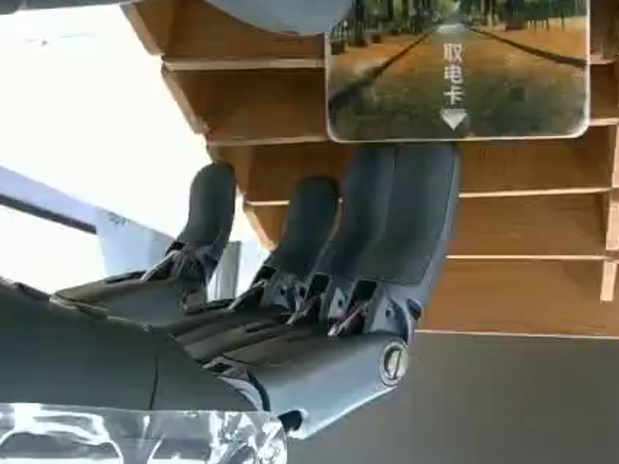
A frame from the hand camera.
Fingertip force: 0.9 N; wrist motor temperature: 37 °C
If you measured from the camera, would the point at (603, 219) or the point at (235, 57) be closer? Going with the point at (235, 57).
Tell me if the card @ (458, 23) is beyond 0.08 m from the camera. yes
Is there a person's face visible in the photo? No, there is no person's face in view.
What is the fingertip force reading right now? 0.9 N
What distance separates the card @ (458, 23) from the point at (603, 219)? Somewhere around 0.076 m.
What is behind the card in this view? Wooden shelves
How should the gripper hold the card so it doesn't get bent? Gently, by its edges
